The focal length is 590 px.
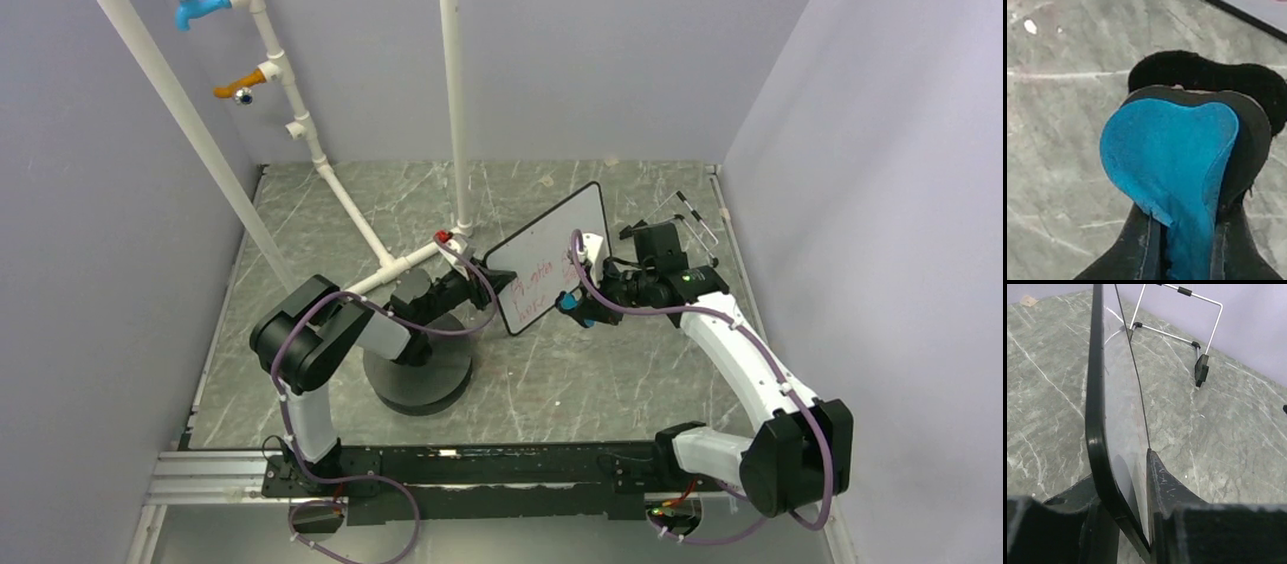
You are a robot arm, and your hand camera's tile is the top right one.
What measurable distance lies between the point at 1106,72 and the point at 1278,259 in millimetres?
129

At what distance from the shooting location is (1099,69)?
30.5 cm

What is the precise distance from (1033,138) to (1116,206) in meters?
0.06

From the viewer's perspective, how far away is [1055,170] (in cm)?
30.7

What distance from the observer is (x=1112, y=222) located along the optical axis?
30.2cm

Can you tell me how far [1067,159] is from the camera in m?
0.31

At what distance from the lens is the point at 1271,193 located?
0.29 metres

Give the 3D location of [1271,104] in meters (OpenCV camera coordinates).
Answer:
(0.028, -0.008, 0.130)

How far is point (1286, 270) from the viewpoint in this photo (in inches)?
11.31

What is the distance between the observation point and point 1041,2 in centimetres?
31.0

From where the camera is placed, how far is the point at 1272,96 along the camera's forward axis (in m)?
0.13

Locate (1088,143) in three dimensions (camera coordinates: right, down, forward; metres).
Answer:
(-0.029, 0.002, 0.305)

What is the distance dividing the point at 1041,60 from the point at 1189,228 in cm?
20.7

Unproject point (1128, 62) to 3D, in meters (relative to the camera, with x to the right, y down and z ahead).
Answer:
(-0.008, -0.039, 0.302)

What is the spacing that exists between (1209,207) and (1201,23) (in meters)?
0.19

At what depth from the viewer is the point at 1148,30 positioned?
0.988 feet
